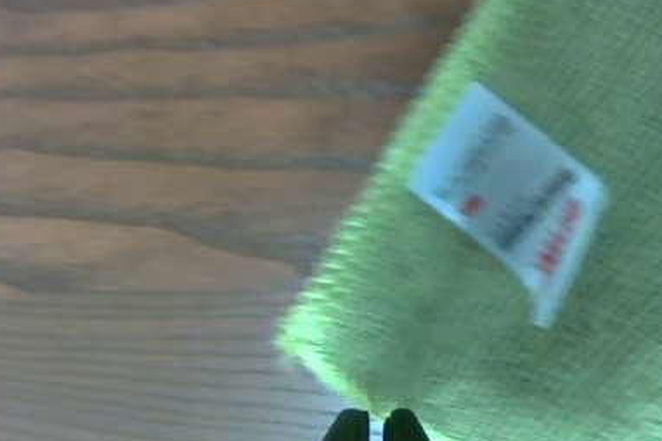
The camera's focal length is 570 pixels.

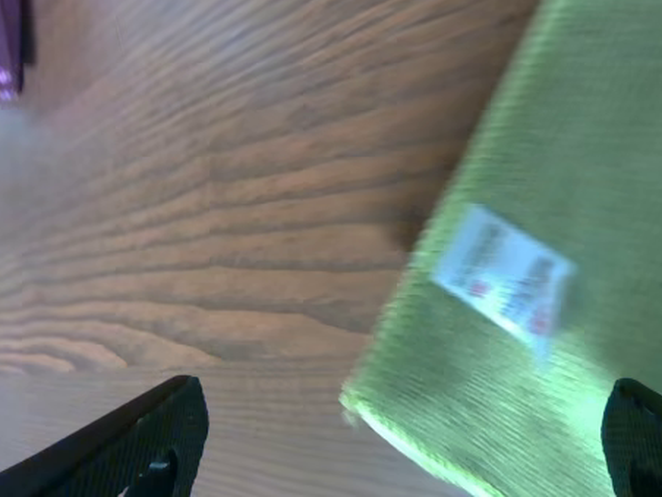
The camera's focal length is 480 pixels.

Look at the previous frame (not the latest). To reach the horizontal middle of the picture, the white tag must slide left.
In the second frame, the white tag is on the right.
